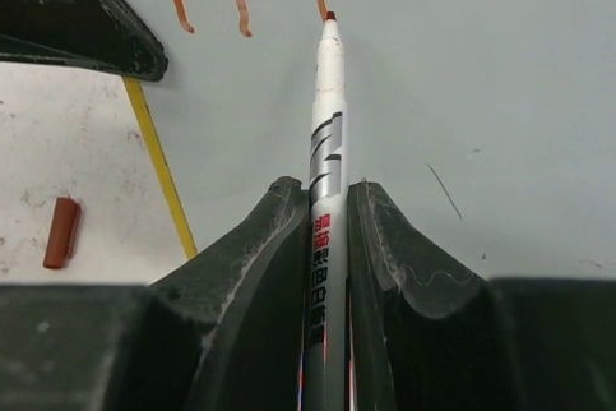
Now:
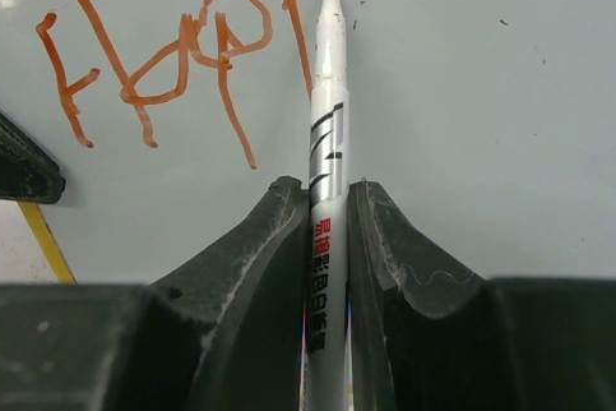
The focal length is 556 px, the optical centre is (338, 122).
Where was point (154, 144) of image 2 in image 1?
[249, 34]
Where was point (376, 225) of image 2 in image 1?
on the gripper
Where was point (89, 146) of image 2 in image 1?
[190, 31]
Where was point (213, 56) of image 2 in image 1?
out of view
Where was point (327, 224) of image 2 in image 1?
moved
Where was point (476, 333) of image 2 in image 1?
on the gripper
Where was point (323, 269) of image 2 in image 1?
moved
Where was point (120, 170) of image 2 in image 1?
[215, 57]
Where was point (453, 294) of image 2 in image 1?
on the gripper
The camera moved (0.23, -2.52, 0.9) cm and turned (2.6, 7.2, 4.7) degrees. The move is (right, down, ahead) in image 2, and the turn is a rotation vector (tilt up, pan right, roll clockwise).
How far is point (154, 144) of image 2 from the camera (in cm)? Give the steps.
In image 1: (249, 34)
Lens distortion: small
Corrected for the turn = (249, 34) rotated by (-2.6, -7.2, -4.7) degrees = (170, 68)
Disparity in y = 68 - 144 = -76 px
Pixels from centre = 68 - 122 = -54 px
Depth = (focal length * move down - pixels from centre * move ahead) / disparity = (556 * (-2.52) - (-54) * 0.9) / (-76) = (-1401.12 - (-48.6)) / (-76) = -1352.52 / (-76) = 17.8 cm
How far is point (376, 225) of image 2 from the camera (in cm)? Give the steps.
In image 1: it moves with the camera, so can't triangulate
Depth by eye: about 10.4 cm
